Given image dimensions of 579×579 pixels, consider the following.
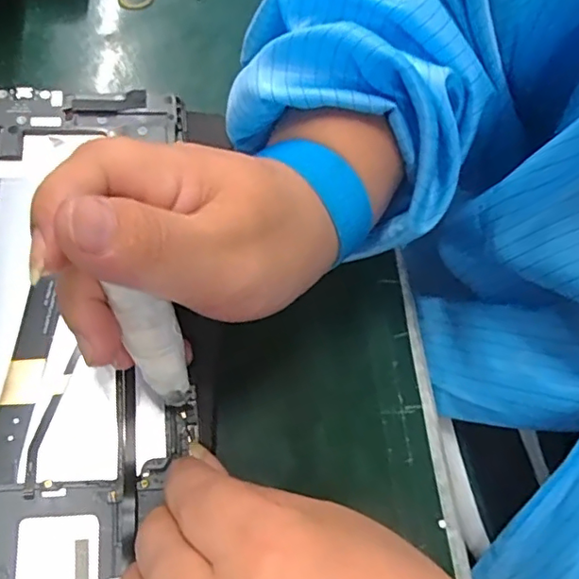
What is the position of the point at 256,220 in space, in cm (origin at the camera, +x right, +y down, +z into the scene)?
(-1.1, -2.0, 17.5)

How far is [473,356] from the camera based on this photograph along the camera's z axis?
0.260 metres

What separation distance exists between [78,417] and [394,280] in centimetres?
16.1

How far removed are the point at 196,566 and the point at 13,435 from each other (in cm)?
9.3

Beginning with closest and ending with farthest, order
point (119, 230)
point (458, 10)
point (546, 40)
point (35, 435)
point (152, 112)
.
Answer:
point (119, 230), point (35, 435), point (546, 40), point (458, 10), point (152, 112)

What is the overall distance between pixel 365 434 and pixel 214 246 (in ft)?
0.410

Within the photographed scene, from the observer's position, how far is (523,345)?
23.9 cm

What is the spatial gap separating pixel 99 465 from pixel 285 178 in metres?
0.123

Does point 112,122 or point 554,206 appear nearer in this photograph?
point 554,206

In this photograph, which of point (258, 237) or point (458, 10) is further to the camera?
point (458, 10)

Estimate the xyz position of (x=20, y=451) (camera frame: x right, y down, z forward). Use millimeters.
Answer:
(-100, 60, 194)

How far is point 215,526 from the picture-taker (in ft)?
0.501

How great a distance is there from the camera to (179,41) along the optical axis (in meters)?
0.333

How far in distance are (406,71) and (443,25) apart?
1.25 inches

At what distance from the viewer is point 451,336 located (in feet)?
0.918

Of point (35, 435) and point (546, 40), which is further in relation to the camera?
point (546, 40)

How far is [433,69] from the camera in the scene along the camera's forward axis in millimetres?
216

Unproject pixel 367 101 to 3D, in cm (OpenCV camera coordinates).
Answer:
(2.6, -6.6, 21.4)

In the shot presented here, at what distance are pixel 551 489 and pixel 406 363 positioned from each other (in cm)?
7.8

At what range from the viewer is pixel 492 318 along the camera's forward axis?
25.6cm

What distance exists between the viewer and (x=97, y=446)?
0.200m

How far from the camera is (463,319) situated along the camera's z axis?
0.901ft

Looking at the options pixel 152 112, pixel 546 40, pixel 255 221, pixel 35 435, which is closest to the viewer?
pixel 255 221
